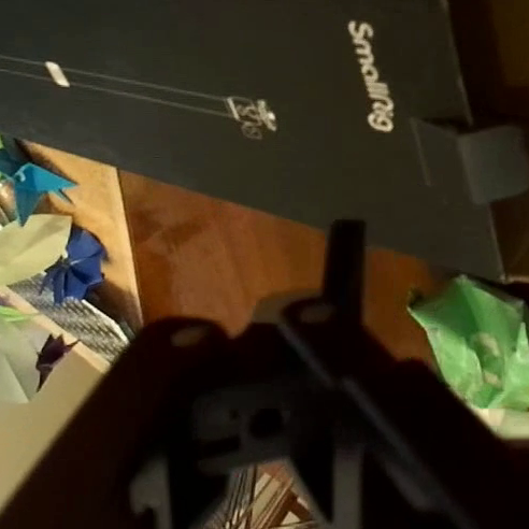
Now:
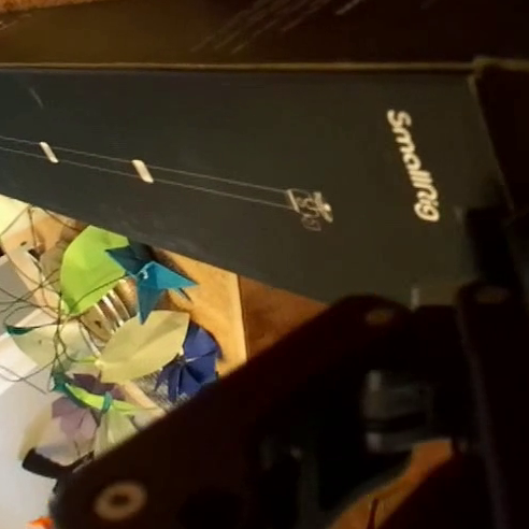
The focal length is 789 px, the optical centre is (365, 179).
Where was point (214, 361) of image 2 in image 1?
[99, 263]
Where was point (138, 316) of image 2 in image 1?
[17, 220]
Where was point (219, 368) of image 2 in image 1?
[105, 270]
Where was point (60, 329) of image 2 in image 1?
out of view
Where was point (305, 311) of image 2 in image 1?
[187, 204]
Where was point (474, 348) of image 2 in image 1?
on the gripper
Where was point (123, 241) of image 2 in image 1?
out of view
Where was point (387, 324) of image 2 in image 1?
on the gripper
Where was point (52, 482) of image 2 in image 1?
out of view
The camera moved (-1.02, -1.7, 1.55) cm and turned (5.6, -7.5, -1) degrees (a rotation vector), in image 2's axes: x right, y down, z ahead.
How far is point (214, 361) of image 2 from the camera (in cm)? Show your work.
Same point in image 1: (99, 263)
Lens distortion: small
With the camera's turn undone = (99, 263) rotated by (-5.6, 7.5, 1) degrees = (205, 334)
Disparity in y = 334 - 361 = -27 px
Pixels from centre = 334 - 179 = 155 px
Depth = (focal length * move down - pixels from centre * move ahead) / disparity = (789 * (-1.7) - 155 * 1.55) / (-27) = (-1341.3 - 240.25) / (-27) = -1581.55 / (-27) = 58.6 cm
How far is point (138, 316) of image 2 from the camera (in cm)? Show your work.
Same point in image 1: (17, 220)
Lens distortion: small
With the camera's turn undone = (17, 220) rotated by (-5.6, 7.5, 1) degrees = (130, 289)
Disparity in y = 289 - 316 = -27 px
Pixels from centre = 289 - 179 = 110 px
Depth = (focal length * move down - pixels from centre * move ahead) / disparity = (789 * (-1.7) - 110 * 1.55) / (-27) = (-1341.3 - 170.5) / (-27) = -1511.8 / (-27) = 56.0 cm
